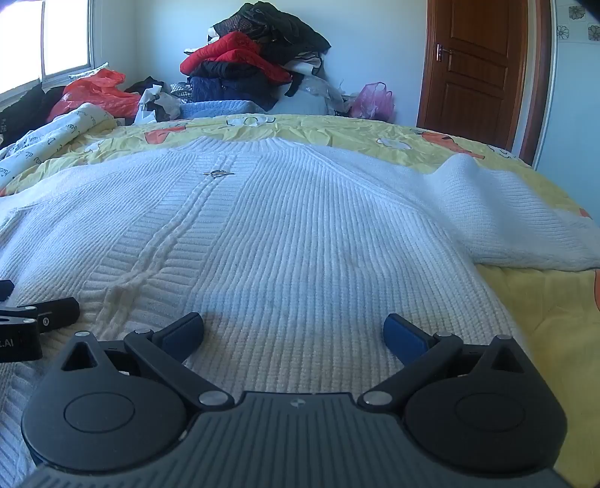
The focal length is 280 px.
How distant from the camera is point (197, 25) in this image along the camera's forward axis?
65.96 inches

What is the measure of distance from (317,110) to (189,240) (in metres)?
1.607

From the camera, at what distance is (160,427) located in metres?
0.042

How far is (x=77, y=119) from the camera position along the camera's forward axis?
0.463 meters

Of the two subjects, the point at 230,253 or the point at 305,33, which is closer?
the point at 230,253

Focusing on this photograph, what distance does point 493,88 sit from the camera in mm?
1490

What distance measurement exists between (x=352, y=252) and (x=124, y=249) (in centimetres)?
16.9

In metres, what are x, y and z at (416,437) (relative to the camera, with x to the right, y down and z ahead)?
(0.022, 0.035, 0.041)

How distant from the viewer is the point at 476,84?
1526 mm

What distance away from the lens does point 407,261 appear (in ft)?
0.586

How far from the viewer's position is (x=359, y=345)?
5.14 inches

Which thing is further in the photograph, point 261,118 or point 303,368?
point 261,118

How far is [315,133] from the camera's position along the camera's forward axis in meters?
0.427

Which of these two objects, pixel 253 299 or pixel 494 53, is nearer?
pixel 253 299

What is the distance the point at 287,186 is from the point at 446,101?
2.123 meters

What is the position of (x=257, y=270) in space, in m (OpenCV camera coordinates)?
(-0.025, 0.011, 0.172)

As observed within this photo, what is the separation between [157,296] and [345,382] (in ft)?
0.379
